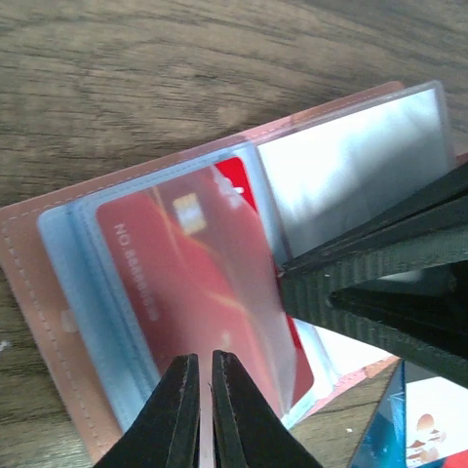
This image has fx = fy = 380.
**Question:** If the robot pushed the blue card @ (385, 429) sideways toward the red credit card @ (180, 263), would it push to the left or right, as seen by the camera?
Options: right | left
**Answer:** left

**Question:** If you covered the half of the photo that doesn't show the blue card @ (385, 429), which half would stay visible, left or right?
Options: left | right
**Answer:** right

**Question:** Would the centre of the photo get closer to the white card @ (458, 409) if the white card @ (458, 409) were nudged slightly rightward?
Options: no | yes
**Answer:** no

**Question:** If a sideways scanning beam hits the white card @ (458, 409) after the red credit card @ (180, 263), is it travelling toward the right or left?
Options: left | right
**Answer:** right

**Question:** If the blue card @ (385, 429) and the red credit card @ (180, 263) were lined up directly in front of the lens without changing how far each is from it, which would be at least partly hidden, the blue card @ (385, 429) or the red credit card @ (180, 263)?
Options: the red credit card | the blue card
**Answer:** the blue card

